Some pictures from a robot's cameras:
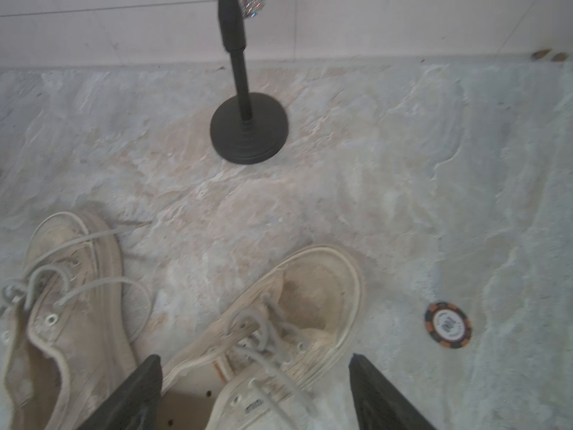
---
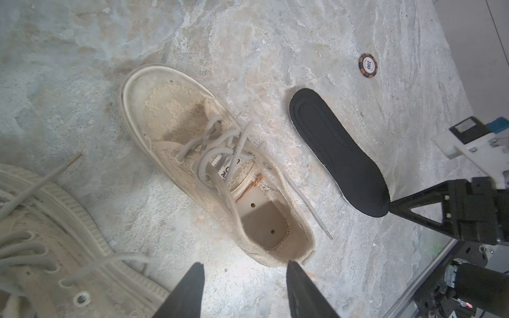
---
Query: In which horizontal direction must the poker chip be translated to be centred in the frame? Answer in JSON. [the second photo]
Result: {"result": "left"}
